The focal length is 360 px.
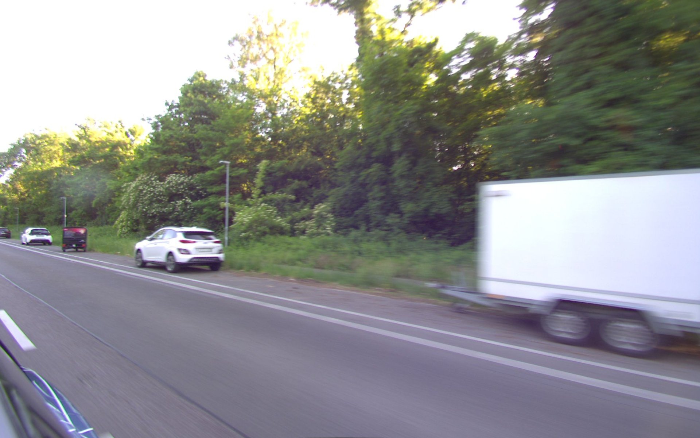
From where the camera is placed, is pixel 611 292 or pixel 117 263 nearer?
pixel 611 292

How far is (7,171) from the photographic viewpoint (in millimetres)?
78703

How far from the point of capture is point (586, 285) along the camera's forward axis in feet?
16.3

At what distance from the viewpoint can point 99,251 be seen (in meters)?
23.2

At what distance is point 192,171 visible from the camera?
31.8m

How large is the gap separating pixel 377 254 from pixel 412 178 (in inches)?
185

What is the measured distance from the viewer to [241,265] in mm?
13642

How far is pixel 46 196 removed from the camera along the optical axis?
62.3 metres

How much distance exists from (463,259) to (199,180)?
20.7m

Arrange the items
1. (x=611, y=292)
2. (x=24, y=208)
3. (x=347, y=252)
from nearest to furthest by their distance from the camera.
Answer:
(x=611, y=292) < (x=347, y=252) < (x=24, y=208)

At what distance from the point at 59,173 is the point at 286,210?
5195 centimetres

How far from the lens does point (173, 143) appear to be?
95.5 feet

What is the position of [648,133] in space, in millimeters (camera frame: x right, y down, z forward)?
(7298, -1973, 8726)

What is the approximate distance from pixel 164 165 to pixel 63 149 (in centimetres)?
3997

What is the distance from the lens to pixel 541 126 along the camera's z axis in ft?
30.9

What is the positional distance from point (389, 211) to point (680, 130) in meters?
12.2

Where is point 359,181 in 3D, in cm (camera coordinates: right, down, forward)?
(81, -186, 1955)

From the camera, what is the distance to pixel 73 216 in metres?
55.4

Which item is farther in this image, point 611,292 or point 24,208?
point 24,208

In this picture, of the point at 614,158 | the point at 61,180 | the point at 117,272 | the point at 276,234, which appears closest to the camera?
the point at 614,158

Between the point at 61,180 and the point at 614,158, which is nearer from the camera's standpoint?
the point at 614,158

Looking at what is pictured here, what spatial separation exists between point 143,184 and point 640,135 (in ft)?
95.9

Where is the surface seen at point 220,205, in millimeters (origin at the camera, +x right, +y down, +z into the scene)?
(-8099, -763, 23760)
